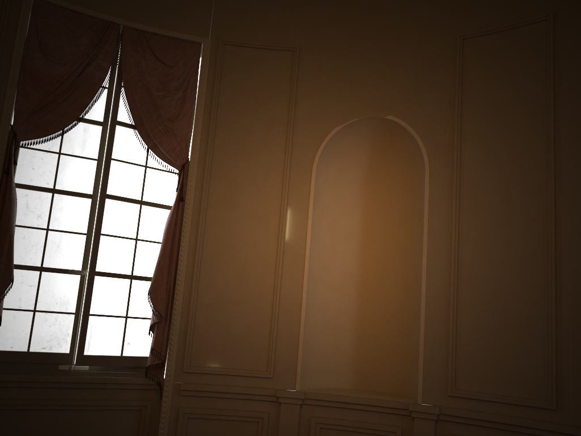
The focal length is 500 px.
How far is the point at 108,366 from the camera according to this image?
4.00 meters

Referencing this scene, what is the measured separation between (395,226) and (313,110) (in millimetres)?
1222

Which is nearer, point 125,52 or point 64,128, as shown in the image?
point 64,128

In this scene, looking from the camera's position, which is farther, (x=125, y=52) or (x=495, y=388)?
(x=125, y=52)

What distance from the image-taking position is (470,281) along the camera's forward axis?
11.9 feet

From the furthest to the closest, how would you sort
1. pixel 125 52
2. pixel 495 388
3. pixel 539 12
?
1. pixel 125 52
2. pixel 539 12
3. pixel 495 388

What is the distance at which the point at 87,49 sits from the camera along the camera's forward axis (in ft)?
13.7

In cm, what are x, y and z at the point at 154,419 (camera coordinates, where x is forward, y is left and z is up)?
(405, 110, -163)

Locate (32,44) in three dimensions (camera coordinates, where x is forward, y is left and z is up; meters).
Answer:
(3.99, 1.95, 1.32)

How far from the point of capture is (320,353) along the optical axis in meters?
4.17

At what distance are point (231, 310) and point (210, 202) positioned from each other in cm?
90

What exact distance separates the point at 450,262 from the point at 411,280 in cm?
47

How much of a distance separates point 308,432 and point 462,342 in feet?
4.44

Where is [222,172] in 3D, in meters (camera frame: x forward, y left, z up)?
(4.26, 0.56, 0.38)

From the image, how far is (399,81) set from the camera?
422 cm

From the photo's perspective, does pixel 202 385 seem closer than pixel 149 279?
Yes

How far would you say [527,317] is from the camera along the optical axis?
3.36m

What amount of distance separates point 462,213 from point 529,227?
0.49 metres

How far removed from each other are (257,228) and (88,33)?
81.3 inches

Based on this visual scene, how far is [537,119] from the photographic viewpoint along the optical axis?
142 inches

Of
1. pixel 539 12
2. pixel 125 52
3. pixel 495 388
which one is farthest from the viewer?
pixel 125 52

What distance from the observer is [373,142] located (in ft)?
14.7

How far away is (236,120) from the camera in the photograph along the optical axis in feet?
14.3
